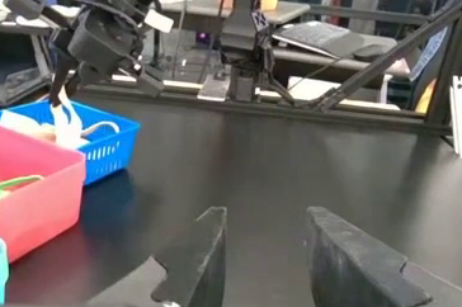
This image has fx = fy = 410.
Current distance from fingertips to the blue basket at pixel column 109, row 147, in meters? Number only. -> 0.394
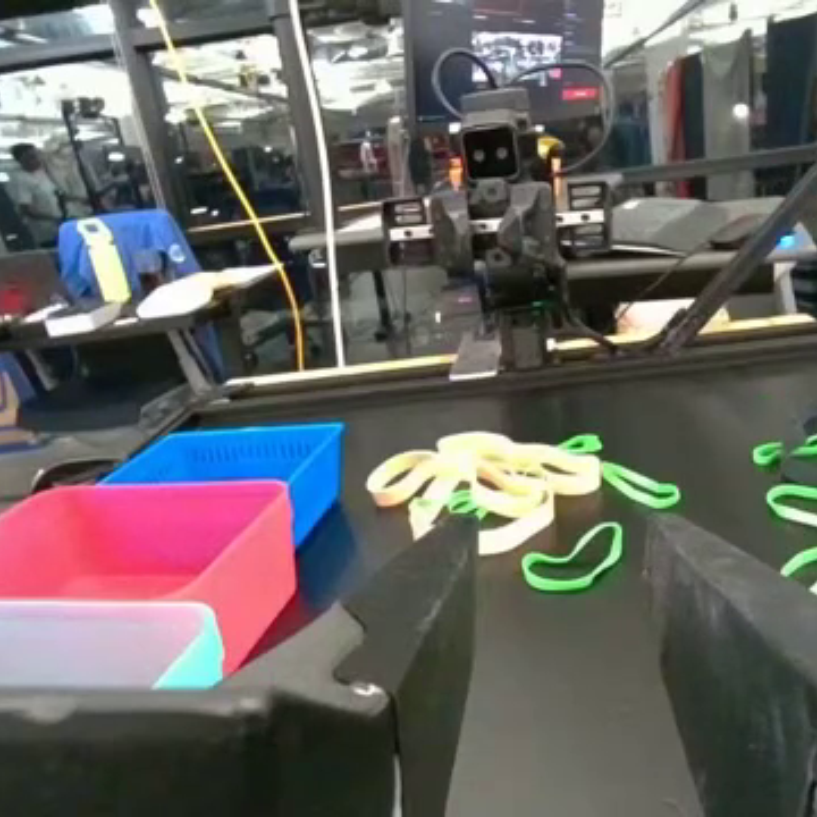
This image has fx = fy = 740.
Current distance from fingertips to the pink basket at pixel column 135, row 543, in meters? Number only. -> 0.449
